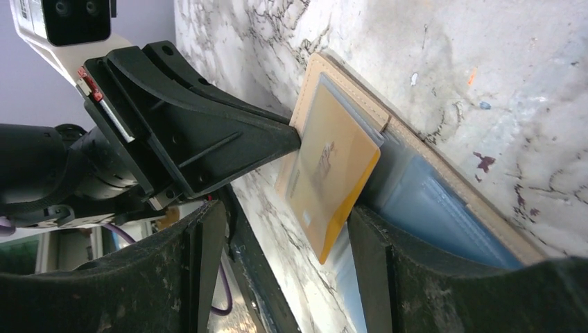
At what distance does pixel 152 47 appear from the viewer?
0.191m

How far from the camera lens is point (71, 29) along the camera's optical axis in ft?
0.596

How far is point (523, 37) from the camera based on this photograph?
7.8cm

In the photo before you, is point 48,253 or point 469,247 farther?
point 48,253

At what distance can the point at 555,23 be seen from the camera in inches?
2.85

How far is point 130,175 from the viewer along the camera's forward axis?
8.67 inches

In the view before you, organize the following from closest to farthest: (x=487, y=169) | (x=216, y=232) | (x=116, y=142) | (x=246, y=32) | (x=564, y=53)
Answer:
(x=564, y=53) < (x=487, y=169) < (x=216, y=232) < (x=116, y=142) < (x=246, y=32)

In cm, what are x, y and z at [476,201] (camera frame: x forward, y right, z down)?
(9.7, 5.9, 1.1)

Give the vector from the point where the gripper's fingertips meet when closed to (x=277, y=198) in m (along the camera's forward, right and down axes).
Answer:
(0.092, -0.009, 0.005)

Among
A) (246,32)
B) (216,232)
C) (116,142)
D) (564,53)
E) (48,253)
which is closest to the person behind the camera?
(564,53)

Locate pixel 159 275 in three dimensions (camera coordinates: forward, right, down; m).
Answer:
(0.079, -0.036, 0.028)

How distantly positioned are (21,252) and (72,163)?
264.2cm

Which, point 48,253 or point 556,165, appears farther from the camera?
point 48,253

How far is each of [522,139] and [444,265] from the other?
44mm

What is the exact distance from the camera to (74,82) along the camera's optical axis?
7.27 inches

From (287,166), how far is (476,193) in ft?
0.395

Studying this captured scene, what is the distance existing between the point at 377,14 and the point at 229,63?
195 mm

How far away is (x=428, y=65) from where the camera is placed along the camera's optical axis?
10.4 centimetres

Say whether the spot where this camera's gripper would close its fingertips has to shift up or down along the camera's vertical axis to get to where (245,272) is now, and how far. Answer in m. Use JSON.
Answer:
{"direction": "down", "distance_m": 0.105}

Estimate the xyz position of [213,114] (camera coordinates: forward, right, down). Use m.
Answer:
(0.175, -0.048, -0.032)

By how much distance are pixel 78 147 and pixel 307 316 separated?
0.220 meters

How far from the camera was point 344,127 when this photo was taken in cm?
13.8

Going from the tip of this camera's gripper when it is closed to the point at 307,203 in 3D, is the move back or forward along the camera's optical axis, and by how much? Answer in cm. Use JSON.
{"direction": "forward", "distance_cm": 3.0}

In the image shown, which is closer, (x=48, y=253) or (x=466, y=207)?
(x=466, y=207)

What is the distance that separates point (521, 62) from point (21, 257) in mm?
2910

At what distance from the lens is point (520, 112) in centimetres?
8.2

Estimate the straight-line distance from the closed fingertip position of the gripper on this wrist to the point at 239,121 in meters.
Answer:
0.060
